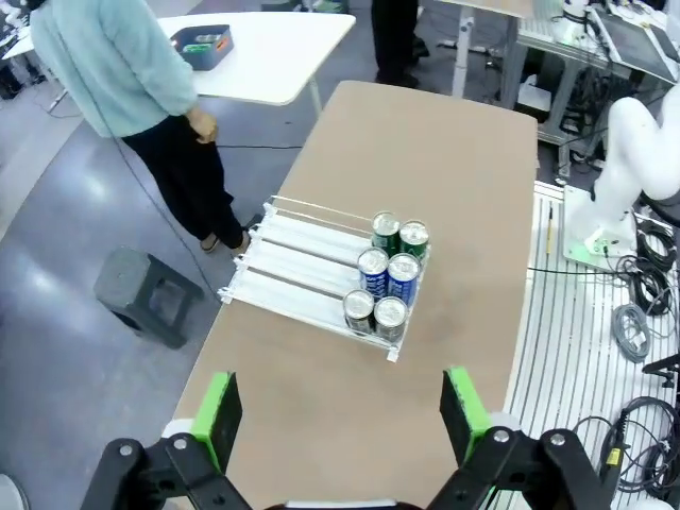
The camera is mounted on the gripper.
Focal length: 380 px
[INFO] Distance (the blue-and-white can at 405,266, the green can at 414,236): 6 cm
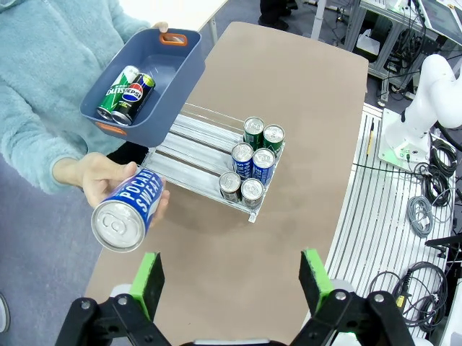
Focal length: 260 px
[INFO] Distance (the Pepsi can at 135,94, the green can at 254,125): 29 cm
